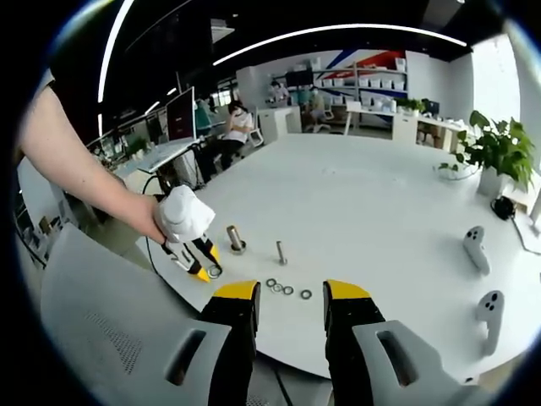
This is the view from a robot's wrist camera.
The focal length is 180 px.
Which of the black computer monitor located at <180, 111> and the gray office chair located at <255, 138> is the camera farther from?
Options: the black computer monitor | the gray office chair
the gray office chair
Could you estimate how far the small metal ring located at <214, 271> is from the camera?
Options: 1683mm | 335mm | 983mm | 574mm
335mm
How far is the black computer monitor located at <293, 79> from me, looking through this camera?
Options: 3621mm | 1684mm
3621mm
